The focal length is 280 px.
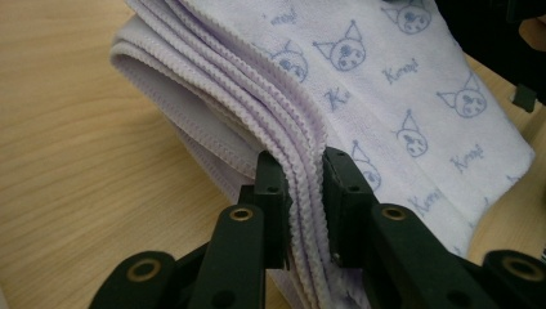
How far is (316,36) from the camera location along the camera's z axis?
158 mm

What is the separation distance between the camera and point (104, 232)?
5.36 inches

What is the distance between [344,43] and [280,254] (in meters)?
0.13

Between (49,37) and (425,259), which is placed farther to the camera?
(49,37)

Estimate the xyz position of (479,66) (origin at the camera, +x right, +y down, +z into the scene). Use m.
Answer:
(0.243, -0.104, 0.326)

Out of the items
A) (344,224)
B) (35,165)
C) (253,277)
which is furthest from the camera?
(35,165)

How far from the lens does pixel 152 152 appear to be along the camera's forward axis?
6.57 inches

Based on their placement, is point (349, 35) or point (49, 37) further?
point (49, 37)

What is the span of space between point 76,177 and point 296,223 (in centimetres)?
12.8

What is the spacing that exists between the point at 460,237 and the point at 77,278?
188 millimetres

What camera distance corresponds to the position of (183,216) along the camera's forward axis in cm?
14.9

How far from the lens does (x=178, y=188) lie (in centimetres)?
15.7

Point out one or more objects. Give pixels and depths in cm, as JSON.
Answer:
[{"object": "towel", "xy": [361, 77], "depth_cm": 16.6}]

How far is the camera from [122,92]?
188mm

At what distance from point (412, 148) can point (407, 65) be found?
55mm

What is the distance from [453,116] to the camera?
178 millimetres

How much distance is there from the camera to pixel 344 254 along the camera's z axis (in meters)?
0.08

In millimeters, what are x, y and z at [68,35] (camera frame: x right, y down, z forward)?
(-153, -90, 208)
